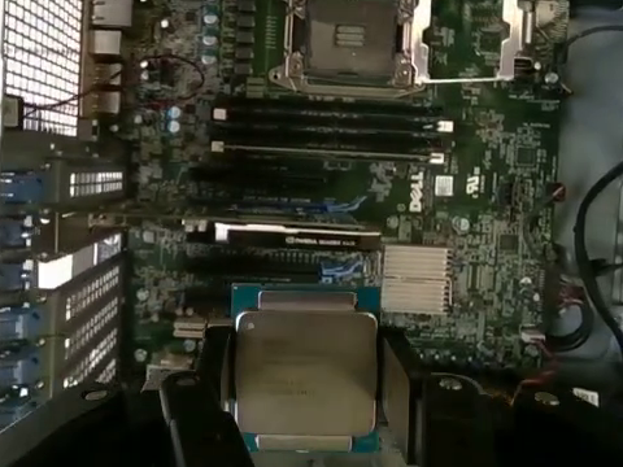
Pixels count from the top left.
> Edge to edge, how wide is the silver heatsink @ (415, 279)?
Maybe 4.5cm.
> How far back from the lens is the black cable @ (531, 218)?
The camera is 34.2cm from the black cable @ (531, 218).
